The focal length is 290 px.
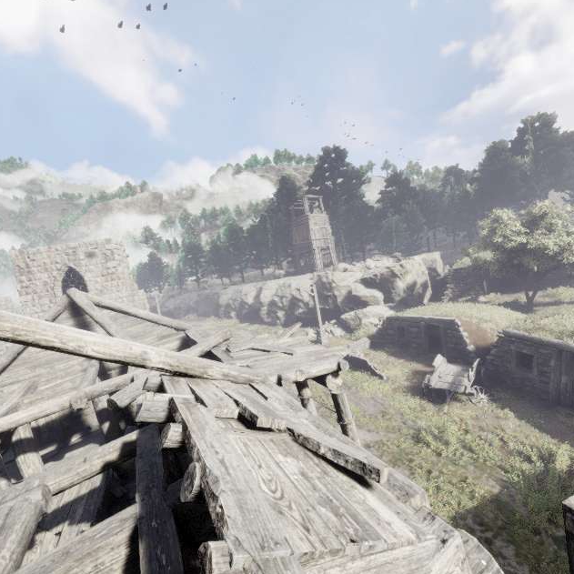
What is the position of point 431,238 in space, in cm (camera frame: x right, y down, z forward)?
(3751, -1250, 7554)

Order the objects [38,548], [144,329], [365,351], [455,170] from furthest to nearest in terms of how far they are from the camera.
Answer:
[455,170] > [365,351] > [144,329] > [38,548]

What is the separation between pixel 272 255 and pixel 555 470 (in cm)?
3901

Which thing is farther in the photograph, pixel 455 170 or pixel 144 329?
pixel 455 170

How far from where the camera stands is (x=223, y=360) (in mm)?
8125

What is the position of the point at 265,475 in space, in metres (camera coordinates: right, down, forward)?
(-0.21, 1.84, 2.85)

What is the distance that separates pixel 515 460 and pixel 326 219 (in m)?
29.2

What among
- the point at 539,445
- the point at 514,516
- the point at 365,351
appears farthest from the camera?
the point at 365,351

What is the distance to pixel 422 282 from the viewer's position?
88.9ft

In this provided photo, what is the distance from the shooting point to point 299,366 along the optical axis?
7765mm

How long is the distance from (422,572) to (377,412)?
1193 cm

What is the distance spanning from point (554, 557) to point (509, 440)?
418 centimetres

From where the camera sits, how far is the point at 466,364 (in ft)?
53.0

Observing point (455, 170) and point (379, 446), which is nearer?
point (379, 446)

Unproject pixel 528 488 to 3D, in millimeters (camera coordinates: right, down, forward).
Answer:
(6844, 5735, 8285)

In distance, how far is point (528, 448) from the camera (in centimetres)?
1045

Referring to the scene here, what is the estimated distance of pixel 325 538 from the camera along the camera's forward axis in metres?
2.21

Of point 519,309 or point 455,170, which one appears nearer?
point 519,309

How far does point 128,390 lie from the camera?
748cm

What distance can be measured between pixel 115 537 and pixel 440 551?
3566mm

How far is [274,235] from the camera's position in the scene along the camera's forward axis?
44.7m

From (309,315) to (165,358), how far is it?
23.2 m

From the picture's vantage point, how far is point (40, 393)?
9.98 metres
